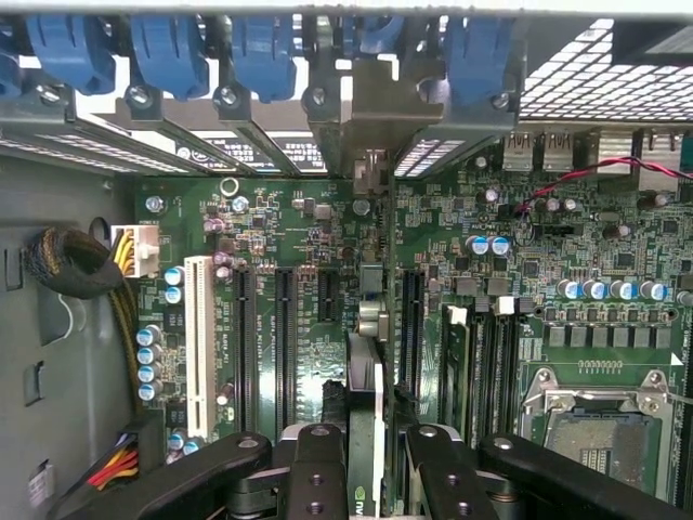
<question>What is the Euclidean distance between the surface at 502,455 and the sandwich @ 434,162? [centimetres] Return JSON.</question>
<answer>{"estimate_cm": null}</answer>
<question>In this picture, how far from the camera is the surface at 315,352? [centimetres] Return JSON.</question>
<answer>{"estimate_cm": 21.1}</answer>
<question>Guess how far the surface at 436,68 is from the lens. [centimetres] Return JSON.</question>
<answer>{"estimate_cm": 9.1}</answer>
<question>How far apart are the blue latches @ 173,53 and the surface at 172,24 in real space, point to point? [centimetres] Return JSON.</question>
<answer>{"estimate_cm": 0.5}</answer>
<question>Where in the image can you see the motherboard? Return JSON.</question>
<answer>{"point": [291, 216]}</answer>
